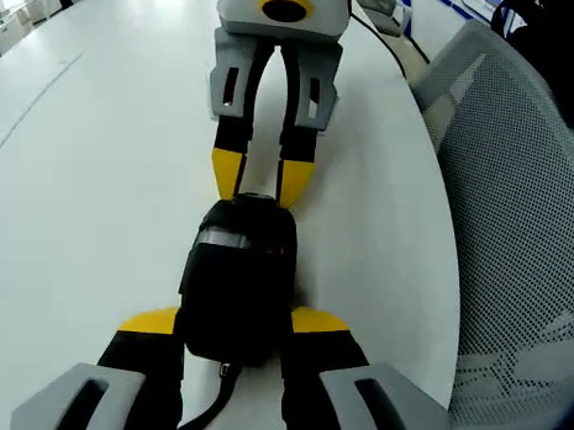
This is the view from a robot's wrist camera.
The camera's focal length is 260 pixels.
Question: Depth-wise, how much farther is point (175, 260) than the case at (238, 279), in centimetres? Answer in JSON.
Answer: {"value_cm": 8.8}

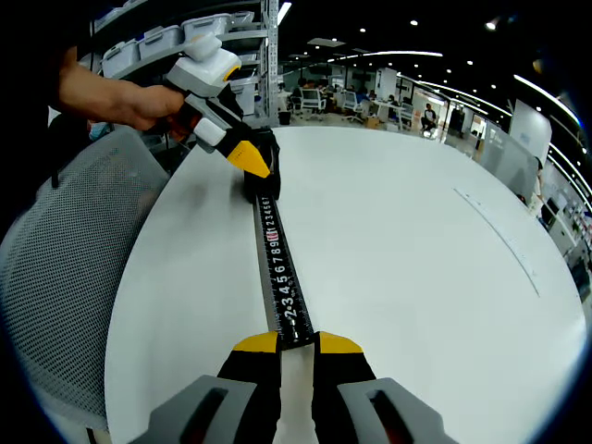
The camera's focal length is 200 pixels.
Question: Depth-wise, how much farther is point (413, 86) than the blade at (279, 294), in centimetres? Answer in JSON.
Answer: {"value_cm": 335.7}

